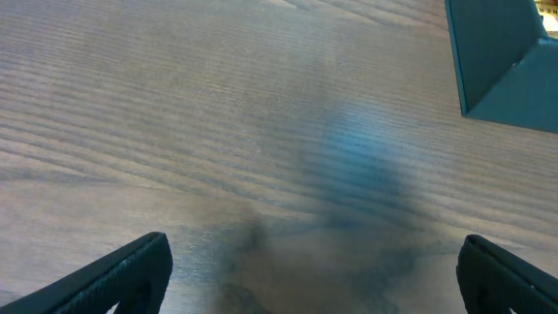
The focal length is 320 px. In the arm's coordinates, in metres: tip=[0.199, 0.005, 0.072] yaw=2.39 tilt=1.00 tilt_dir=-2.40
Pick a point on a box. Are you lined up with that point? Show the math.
Box: at (539, 81)
Spot straight below the gripper: (289, 284)
Error right in the image ≈ 0.147 m
Error up in the image ≈ 0.112 m
Image right, in the arm's axes = (cos(yaw), sin(yaw)) = (cos(2.39), sin(2.39)) = (-0.731, 0.683)
Image up, in the arm's axes = (-sin(yaw), cos(yaw)) = (-0.683, -0.731)
Move = error right × image right + error up × image up = 0.147 × (-0.731, 0.683) + 0.112 × (-0.683, -0.731) = (-0.184, 0.019) m
Target = tip + move = (0.199, 0.005) + (-0.184, 0.019) = (0.015, 0.024) m
Length of the move = √((-0.184)² + 0.019²) = 0.185 m
Lined up (within 0.02 m)? 0.185 ≥ 0.02, so no
